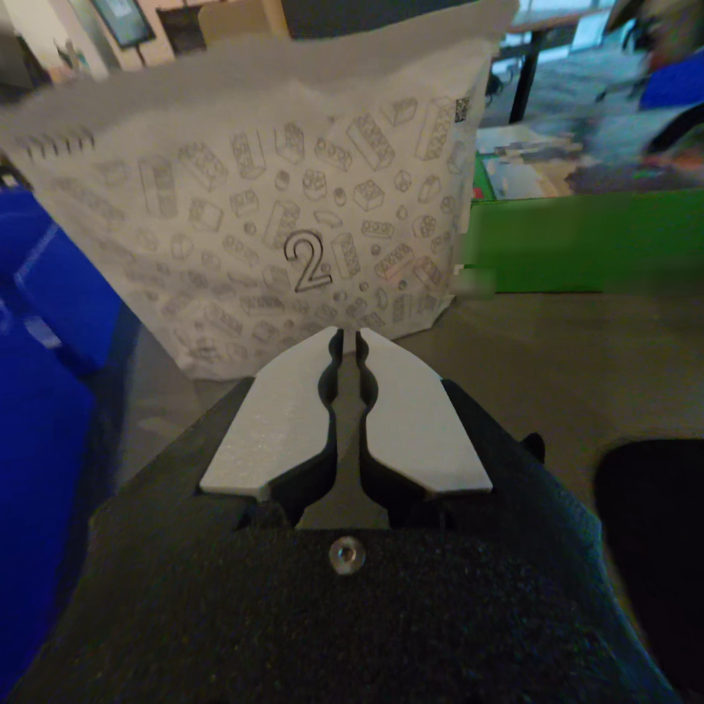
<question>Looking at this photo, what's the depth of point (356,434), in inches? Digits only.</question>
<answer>8.5</answer>
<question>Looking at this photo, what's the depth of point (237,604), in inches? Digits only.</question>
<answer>1.7</answer>
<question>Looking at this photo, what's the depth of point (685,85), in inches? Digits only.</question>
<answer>21.9</answer>
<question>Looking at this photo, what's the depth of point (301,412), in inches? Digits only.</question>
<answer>3.2</answer>
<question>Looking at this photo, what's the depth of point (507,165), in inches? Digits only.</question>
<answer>10.5</answer>
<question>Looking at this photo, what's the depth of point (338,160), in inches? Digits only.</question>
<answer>7.0</answer>
